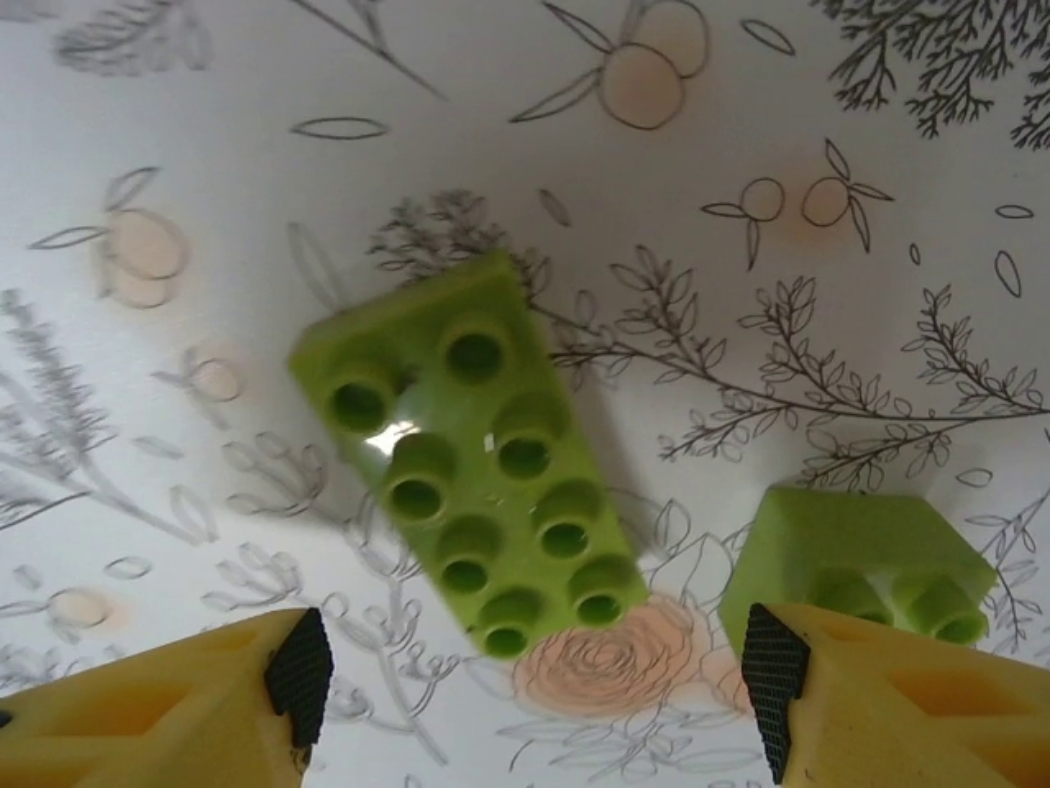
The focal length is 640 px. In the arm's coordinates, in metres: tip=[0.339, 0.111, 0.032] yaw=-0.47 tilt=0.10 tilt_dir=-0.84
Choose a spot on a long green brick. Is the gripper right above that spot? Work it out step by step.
Long green brick: pixel (468, 476)
Spot straight below the gripper: (530, 584)
Error right in the picture ≈ -0.009 m
Error up in the picture ≈ 0.021 m
Picture right, in the arm's axes = (cos(yaw), sin(yaw)) = (cos(-0.47), sin(-0.47)) = (0.892, -0.453)
Picture up, in the arm's axes = (-sin(yaw), cos(yaw)) = (0.453, 0.892)
Move = error right * picture right + error up * picture up = -0.009 * (0.892, -0.453) + 0.021 * (0.453, 0.892) = (0.001, 0.023) m
New position = tip + move = (0.339, 0.111) + (0.001, 0.023) = (0.340, 0.134) m
Length of the move = sqrt(0.001^2 + 0.023^2) = 0.023 m
Lined up (within 0.02 m)? 0.023 >= 0.02, so no
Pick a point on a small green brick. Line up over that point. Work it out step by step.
Small green brick: pixel (862, 567)
Spot straight below the gripper: (530, 584)
Error right in the picture ≈ 0.050 m
Error up in the picture ≈ 0.005 m
Picture right, in the arm's axes = (cos(yaw), sin(yaw)) = (cos(-0.47), sin(-0.47)) = (0.892, -0.453)
Picture up, in the arm's axes = (-sin(yaw), cos(yaw)) = (0.453, 0.892)
Move = error right * picture right + error up * picture up = 0.050 * (0.892, -0.453) + 0.005 * (0.453, 0.892) = (0.047, -0.018) m
New position = tip + move = (0.339, 0.111) + (0.047, -0.018) = (0.386, 0.093) m
Length of the move = sqrt(0.047^2 + (-0.018)^2) = 0.050 m
Lined up before the move (within 0.02 m)? 0.050 >= 0.02, so no
